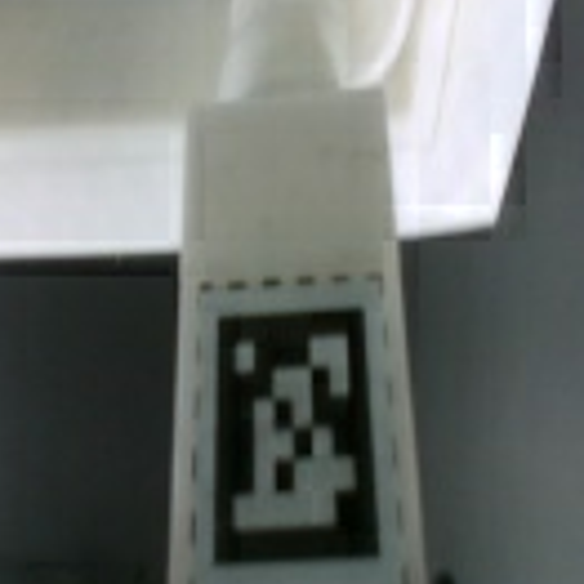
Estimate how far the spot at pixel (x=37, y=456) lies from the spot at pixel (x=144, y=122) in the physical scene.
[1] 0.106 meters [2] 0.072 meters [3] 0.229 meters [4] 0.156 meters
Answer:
[4]
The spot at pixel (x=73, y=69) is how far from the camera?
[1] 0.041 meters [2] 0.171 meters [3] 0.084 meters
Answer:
[2]
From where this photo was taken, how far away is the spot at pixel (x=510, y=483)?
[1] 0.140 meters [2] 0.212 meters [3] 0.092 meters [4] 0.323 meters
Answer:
[4]
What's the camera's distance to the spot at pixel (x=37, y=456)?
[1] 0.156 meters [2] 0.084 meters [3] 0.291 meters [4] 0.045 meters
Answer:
[3]
